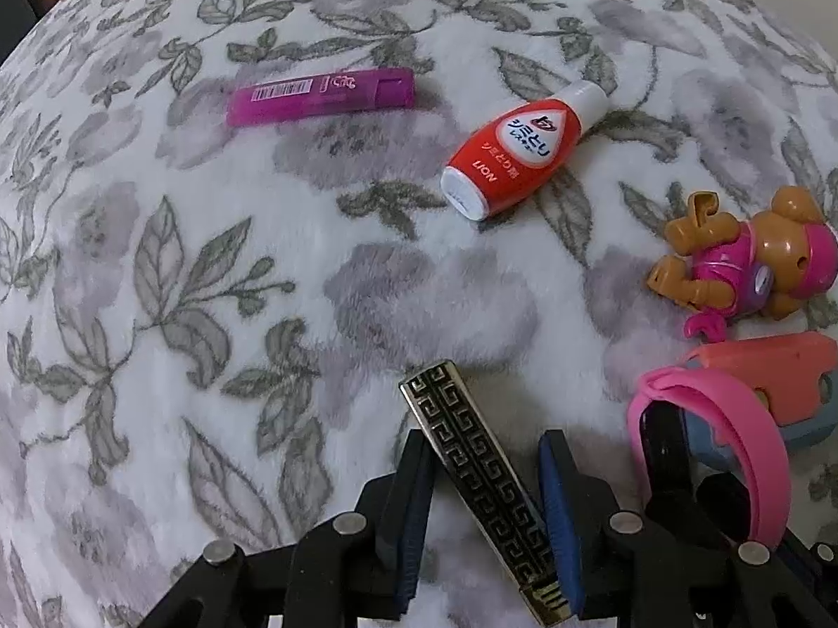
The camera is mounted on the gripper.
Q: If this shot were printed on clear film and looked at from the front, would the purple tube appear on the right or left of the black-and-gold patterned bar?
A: left
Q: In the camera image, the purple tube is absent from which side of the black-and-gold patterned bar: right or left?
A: right
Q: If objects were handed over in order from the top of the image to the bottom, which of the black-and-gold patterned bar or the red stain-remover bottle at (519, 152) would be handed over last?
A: the black-and-gold patterned bar
